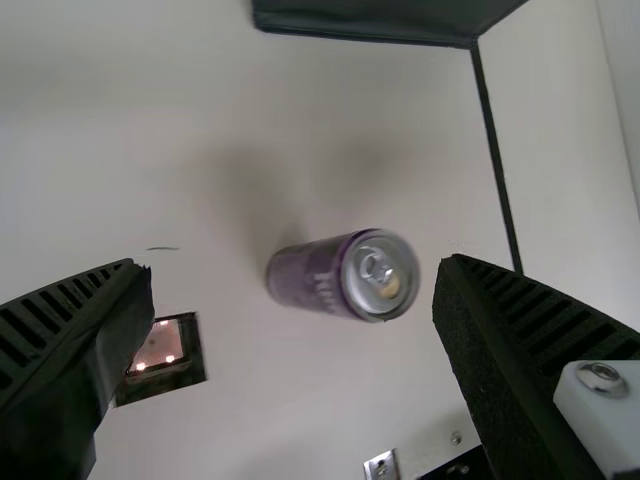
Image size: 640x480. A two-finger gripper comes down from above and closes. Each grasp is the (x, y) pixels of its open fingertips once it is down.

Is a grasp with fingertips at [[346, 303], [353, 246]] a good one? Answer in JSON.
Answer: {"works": false, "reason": "too_narrow"}

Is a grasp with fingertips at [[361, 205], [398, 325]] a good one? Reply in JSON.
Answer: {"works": true}

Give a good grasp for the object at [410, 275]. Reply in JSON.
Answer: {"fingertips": [[356, 334], [358, 217]]}

